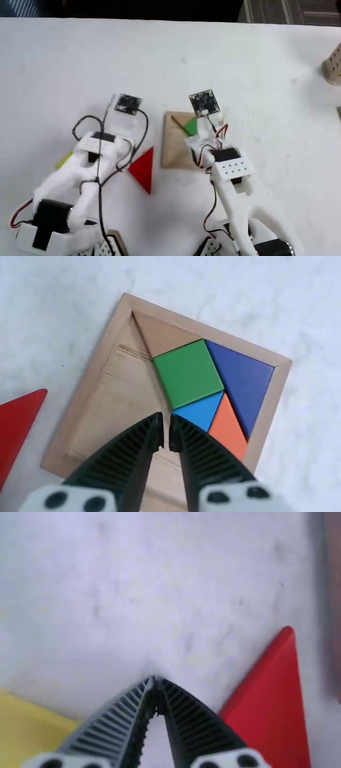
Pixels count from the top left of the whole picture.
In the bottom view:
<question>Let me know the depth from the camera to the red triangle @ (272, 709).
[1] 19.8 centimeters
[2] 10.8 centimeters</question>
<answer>2</answer>
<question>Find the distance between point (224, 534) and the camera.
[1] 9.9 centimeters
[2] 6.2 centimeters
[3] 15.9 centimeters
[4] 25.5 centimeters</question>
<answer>1</answer>
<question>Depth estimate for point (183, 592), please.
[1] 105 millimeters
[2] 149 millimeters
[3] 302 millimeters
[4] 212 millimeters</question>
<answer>1</answer>
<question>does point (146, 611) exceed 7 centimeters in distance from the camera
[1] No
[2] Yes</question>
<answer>2</answer>
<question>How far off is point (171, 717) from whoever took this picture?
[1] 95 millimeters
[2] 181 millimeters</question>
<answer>1</answer>
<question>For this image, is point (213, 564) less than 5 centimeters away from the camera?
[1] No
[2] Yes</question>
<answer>1</answer>
